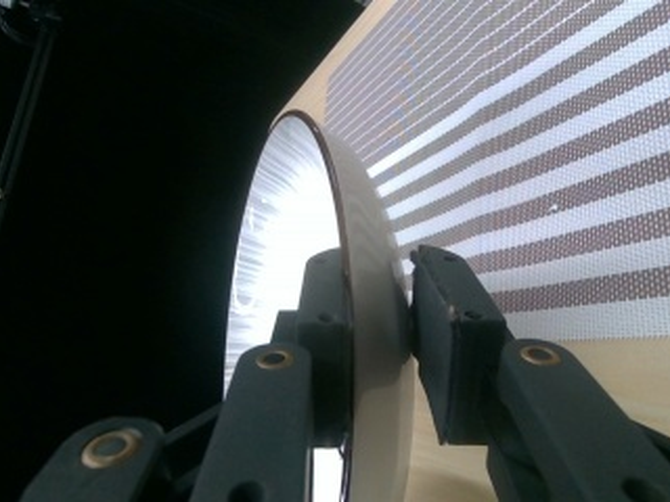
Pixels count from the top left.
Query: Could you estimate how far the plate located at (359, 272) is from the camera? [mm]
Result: about 90 mm
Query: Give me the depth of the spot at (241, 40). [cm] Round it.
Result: about 136 cm
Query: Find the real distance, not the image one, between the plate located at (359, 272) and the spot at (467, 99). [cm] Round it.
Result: about 24 cm
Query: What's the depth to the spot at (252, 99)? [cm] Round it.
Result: about 147 cm
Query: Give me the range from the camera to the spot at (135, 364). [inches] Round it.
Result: about 46 in
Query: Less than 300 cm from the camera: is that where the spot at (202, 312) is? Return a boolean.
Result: true
